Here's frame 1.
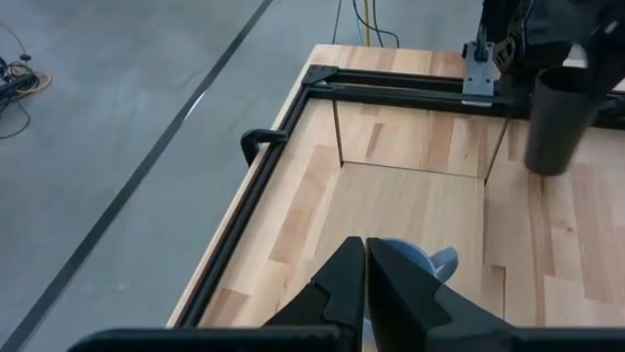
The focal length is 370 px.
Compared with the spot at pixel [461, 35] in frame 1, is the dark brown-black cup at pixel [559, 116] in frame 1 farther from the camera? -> No
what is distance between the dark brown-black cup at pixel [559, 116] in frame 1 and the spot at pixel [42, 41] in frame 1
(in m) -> The actual distance between the dark brown-black cup at pixel [559, 116] in frame 1 and the spot at pixel [42, 41] in frame 1 is close to 3.64 metres.
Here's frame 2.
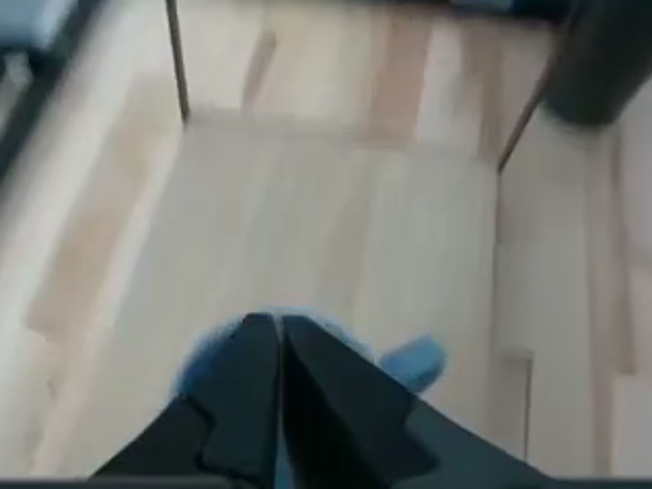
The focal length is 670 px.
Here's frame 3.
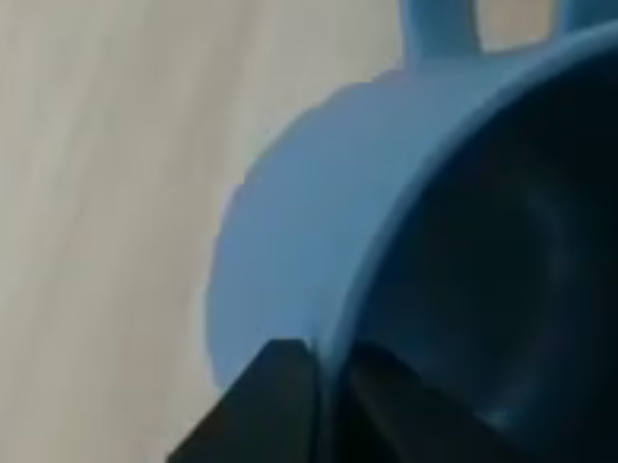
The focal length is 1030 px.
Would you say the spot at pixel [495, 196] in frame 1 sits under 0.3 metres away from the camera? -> No
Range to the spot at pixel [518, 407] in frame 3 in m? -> The distance from the camera to the spot at pixel [518, 407] in frame 3 is 0.18 metres.
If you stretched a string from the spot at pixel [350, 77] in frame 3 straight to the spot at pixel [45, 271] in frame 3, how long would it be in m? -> The actual distance between the spot at pixel [350, 77] in frame 3 and the spot at pixel [45, 271] in frame 3 is close to 0.15 metres.
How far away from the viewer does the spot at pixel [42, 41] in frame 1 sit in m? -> The scene depth at the spot at pixel [42, 41] in frame 1 is 2.98 metres.
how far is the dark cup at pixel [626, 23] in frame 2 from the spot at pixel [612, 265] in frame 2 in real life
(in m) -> The real-world distance between the spot at pixel [612, 265] in frame 2 and the dark cup at pixel [626, 23] in frame 2 is approximately 0.15 metres.
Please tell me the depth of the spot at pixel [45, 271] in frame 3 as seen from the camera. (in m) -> Along the camera's viewing axis, the spot at pixel [45, 271] in frame 3 is 0.41 metres out.
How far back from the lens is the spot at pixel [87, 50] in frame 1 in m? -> Relative to the camera, the spot at pixel [87, 50] in frame 1 sits at a depth of 2.80 metres.
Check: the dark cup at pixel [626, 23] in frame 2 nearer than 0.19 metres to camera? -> No
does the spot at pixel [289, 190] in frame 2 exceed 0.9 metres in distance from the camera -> No
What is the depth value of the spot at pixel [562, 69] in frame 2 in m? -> Relative to the camera, the spot at pixel [562, 69] in frame 2 sits at a depth of 0.48 metres.
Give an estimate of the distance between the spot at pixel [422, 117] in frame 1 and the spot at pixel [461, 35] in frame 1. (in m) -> A straight line from the spot at pixel [422, 117] in frame 1 to the spot at pixel [461, 35] in frame 1 would be 1.93 metres long.
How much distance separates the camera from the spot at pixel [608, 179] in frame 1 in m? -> The spot at pixel [608, 179] in frame 1 is at a depth of 0.50 metres.
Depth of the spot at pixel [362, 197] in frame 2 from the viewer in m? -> The range from the camera to the spot at pixel [362, 197] in frame 2 is 0.41 metres.
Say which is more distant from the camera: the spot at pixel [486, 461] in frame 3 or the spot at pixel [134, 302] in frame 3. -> Of the two, the spot at pixel [486, 461] in frame 3 and the spot at pixel [134, 302] in frame 3, the farther is the spot at pixel [134, 302] in frame 3.
